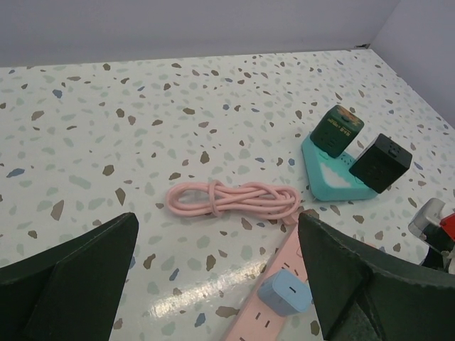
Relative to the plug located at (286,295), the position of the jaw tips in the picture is higher.
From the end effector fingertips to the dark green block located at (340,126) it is 32.9 cm.
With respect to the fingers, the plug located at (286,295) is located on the right.
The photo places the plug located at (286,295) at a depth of 27.2 cm.
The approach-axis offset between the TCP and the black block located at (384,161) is 19.4 cm.
